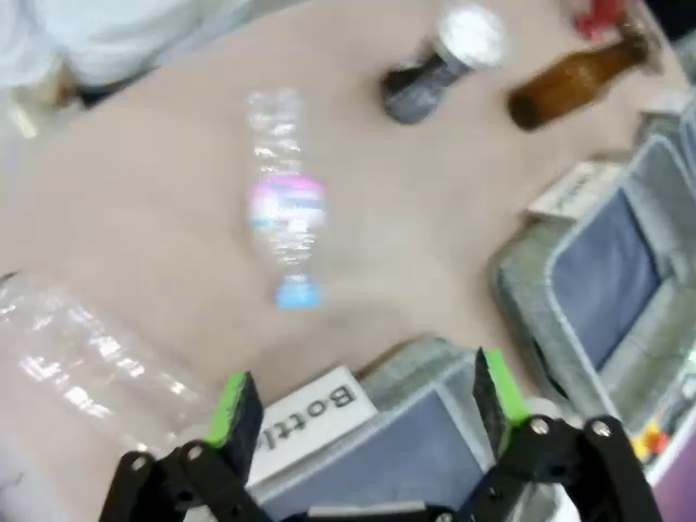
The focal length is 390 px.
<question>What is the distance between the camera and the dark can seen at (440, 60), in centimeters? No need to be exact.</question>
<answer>Approx. 26 centimeters.</answer>
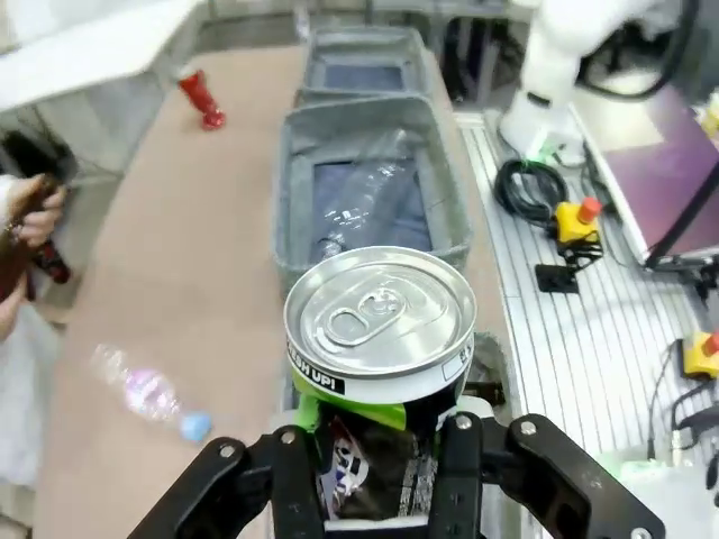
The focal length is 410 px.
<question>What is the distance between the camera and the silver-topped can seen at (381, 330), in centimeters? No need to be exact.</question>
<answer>Approx. 11 centimeters.</answer>
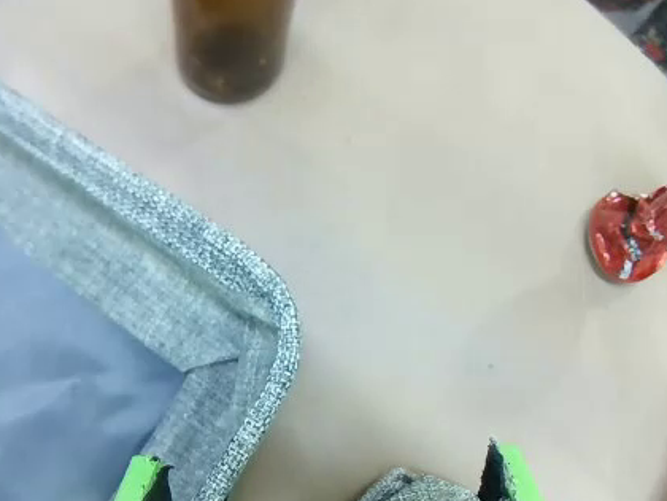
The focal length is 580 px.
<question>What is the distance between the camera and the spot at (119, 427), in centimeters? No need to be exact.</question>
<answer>Approx. 23 centimeters.</answer>
